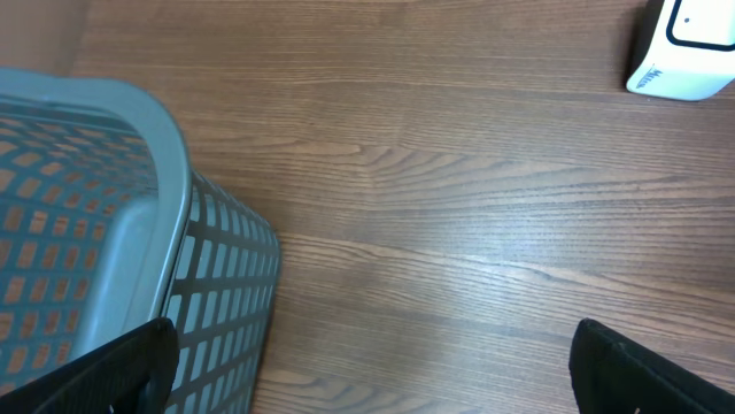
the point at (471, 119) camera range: 46 cm
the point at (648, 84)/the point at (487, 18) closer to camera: the point at (648, 84)
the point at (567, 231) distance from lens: 42 cm
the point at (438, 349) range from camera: 42 cm
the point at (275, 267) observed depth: 43 cm
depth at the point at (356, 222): 46 cm
